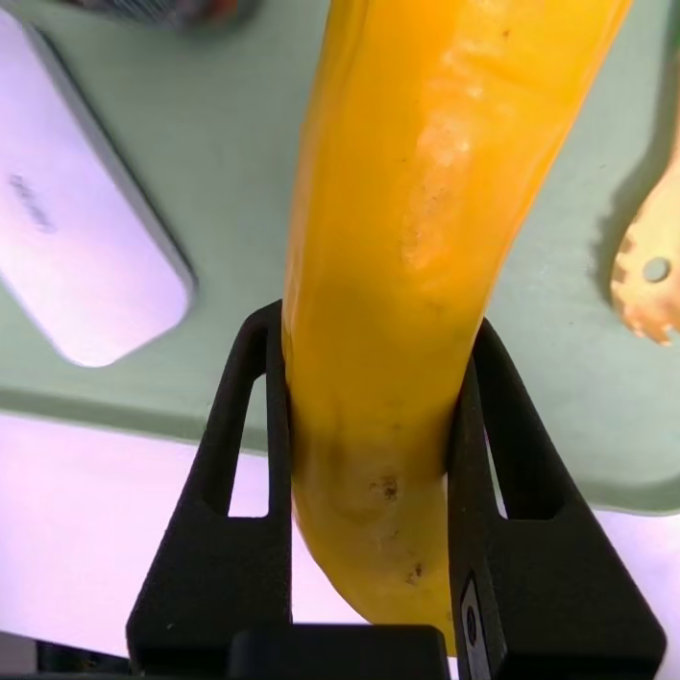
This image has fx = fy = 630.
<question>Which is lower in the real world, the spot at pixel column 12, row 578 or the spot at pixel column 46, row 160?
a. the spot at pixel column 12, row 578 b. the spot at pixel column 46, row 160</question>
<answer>a</answer>
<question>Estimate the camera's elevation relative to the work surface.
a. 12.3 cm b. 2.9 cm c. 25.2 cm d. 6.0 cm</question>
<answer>c</answer>
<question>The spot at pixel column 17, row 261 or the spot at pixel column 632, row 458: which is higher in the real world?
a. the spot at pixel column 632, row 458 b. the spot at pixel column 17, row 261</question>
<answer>b</answer>
